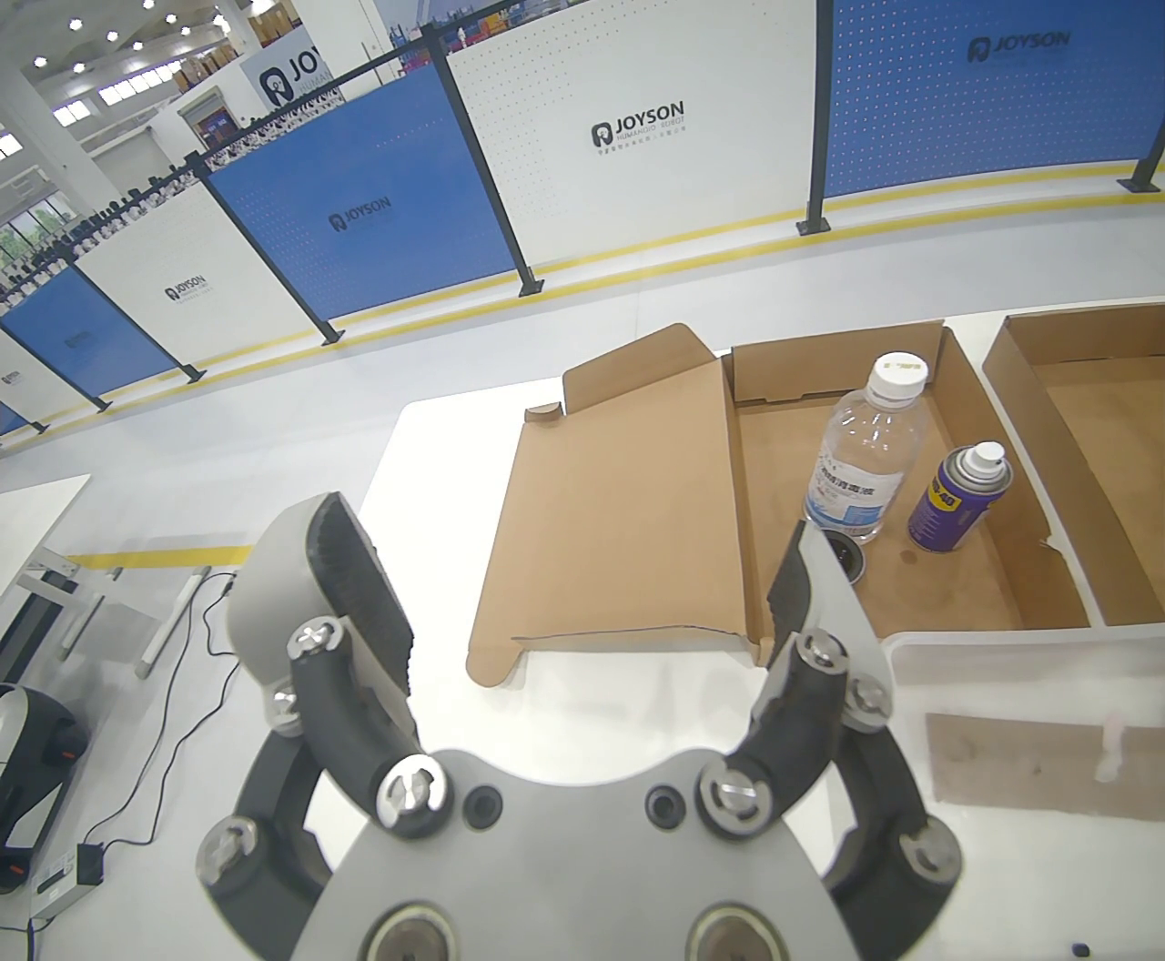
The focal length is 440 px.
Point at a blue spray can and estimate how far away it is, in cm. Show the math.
Position in the image: (957, 498)
Edge pixels: (935, 475), (983, 516)
Apparent size = sqrt((983 - 935)^2 + (516 - 475)^2) = 63 px
Physical size: about 4.4 cm
Depth = focal length * physical size / apparent size = 440 * 4.4 / 63 = 30.7 cm
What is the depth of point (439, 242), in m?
2.38
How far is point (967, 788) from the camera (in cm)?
27.3
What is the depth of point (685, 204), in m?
2.10
